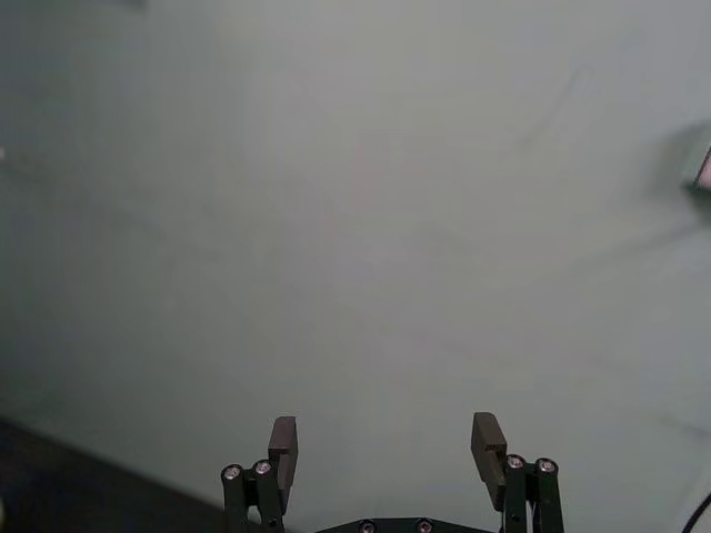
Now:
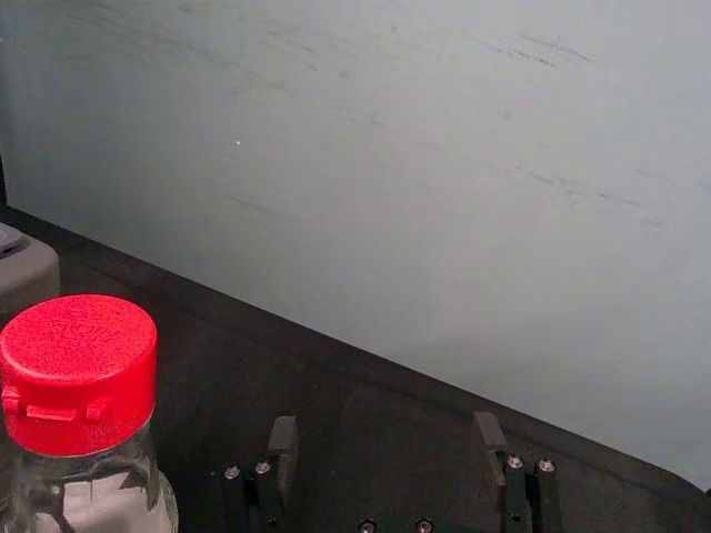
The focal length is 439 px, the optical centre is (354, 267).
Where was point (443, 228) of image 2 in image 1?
[361, 383]
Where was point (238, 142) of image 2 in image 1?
[166, 303]
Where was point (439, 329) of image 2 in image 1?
[361, 484]
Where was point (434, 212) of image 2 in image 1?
[352, 369]
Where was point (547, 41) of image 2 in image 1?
[436, 230]
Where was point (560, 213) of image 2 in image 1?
[462, 369]
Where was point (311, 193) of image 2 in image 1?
[235, 352]
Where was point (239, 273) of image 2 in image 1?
[156, 432]
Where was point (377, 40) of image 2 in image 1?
[298, 223]
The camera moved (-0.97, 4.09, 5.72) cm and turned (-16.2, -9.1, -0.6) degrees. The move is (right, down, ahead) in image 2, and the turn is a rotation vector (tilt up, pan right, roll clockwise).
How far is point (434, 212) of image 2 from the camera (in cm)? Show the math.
Match in image 1: (352, 369)
Lens distortion: small
With the camera's turn undone = (352, 369) rotated by (16.2, 9.1, 0.6) degrees = (421, 244)
Disparity in y = 244 - 212 = 32 px
Pixels from centre = 244 - 267 = -23 px
Depth = (focal length * move down - pixels from centre * move ahead) / disparity = (439 * 4.09 - (-23) * 5.72) / 32 = (1795.51 - (-131.56)) / 32 = 1927.07 / 32 = 60.2 cm
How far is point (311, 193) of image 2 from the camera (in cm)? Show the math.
Match in image 1: (235, 352)
Lens distortion: small
With the camera's turn undone = (235, 352) rotated by (16.2, 9.1, 0.6) degrees = (309, 225)
Disparity in y = 225 - 193 = 32 px
Pixels from centre = 225 - 267 = -42 px
Depth = (focal length * move down - pixels from centre * move ahead) / disparity = (439 * 4.09 - (-42) * 5.72) / 32 = (1795.51 - (-240.24)) / 32 = 2035.75 / 32 = 63.6 cm
